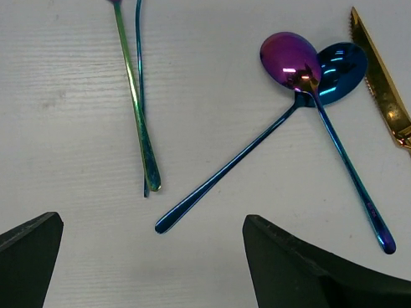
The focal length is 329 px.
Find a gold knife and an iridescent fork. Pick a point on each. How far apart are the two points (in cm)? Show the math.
Gold knife: pixel (395, 115), depth ≈ 26.4 cm
Iridescent fork: pixel (135, 95), depth ≈ 25.9 cm
Offset in the image plane ≈ 21.2 cm
Depth offset = 26.4 - 25.9 = 0.5 cm
Distance = sqrt(offset in the image plane^2 + depth offset^2) = sqrt(21.2^2 + 0.5^2) = 21.2 cm
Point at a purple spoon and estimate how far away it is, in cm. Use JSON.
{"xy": [290, 55], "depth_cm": 24.6}
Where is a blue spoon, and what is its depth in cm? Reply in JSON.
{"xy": [341, 68], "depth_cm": 24.0}
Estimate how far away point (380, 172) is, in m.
0.27
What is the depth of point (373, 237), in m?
0.28
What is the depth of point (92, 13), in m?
0.26
